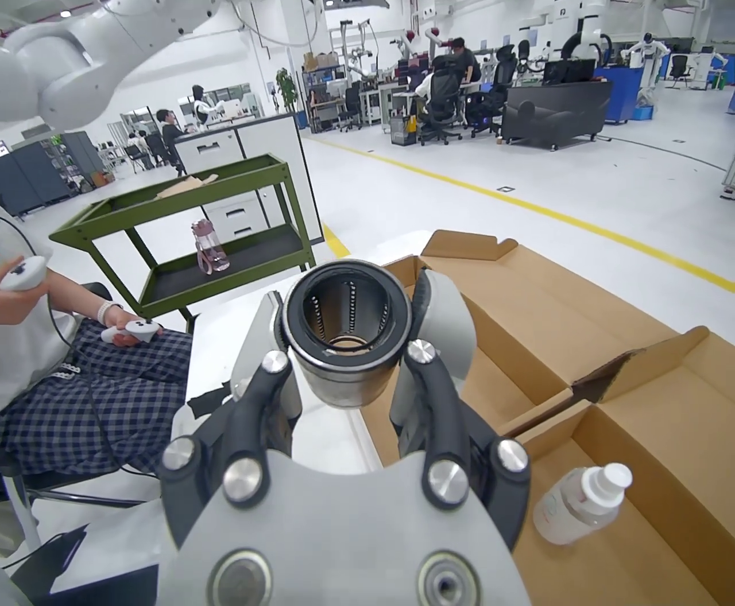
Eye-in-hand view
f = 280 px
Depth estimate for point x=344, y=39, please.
Approximately 524.3 cm.

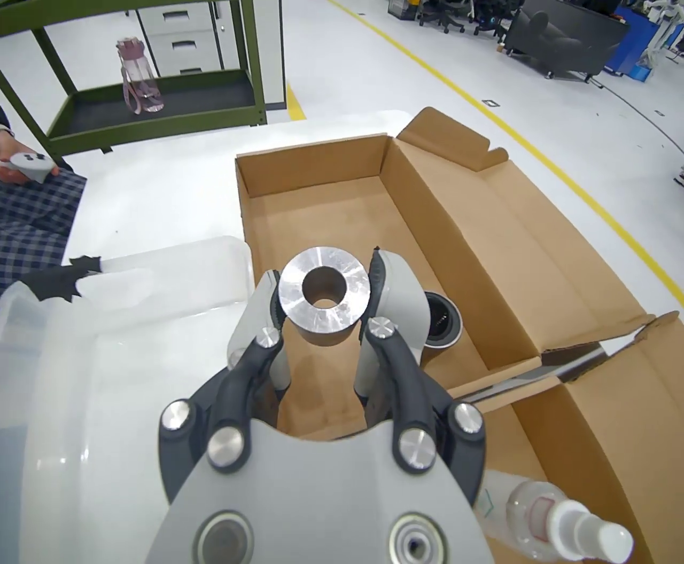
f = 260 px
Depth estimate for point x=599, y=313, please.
Approximately 30.2 cm.

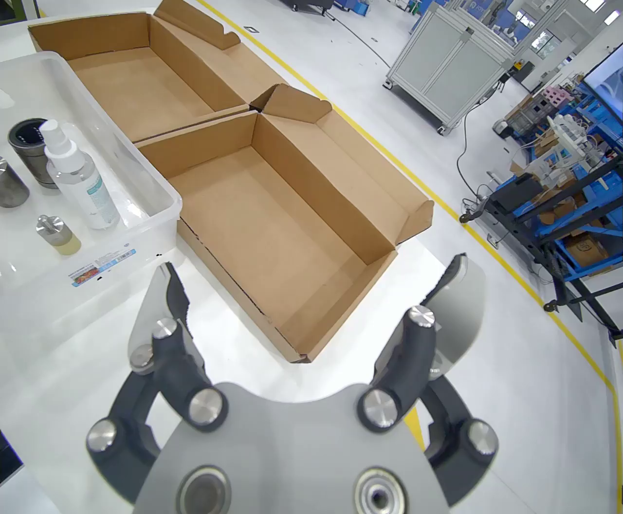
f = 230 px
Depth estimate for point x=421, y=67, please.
Approximately 248.7 cm.

